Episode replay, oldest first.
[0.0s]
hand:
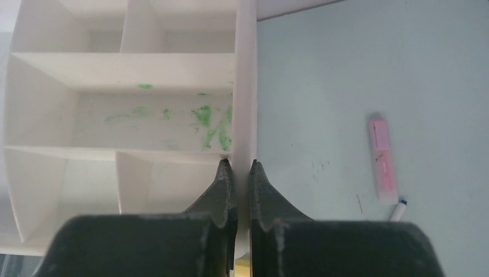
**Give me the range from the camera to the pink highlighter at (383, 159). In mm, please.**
339

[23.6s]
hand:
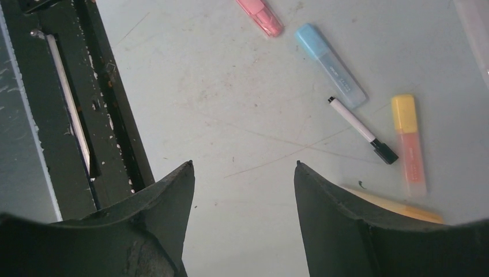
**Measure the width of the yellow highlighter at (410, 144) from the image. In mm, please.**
21

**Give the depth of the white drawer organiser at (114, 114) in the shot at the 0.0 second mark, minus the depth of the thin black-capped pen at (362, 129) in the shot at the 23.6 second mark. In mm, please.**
-94

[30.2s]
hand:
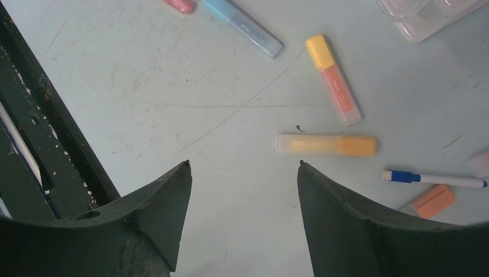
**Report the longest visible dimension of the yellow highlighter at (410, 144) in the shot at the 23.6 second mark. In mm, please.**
117

